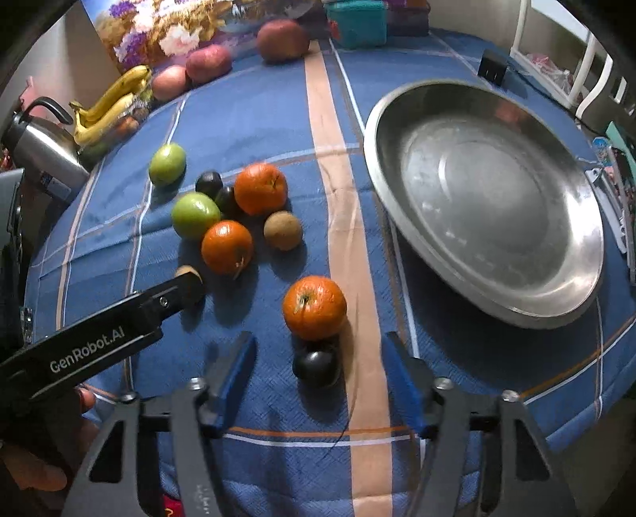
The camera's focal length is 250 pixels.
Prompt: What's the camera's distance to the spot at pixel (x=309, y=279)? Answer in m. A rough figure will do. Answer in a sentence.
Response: The estimated depth of the spot at pixel (x=309, y=279) from the camera is 0.14 m.

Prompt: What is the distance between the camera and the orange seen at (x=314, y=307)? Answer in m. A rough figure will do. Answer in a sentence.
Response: From the viewpoint of this photo, the orange seen at (x=314, y=307) is 0.13 m away.

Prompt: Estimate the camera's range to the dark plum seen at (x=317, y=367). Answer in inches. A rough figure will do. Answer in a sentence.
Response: From where the picture was taken, the dark plum seen at (x=317, y=367) is about 5 in away.

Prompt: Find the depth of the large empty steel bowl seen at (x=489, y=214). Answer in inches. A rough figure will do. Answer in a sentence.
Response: The range from the camera to the large empty steel bowl seen at (x=489, y=214) is 6 in.

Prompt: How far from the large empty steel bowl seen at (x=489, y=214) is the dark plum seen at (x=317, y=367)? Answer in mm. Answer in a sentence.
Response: The actual distance between the dark plum seen at (x=317, y=367) and the large empty steel bowl seen at (x=489, y=214) is close to 166 mm.

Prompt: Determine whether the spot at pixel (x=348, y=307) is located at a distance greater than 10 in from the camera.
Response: No

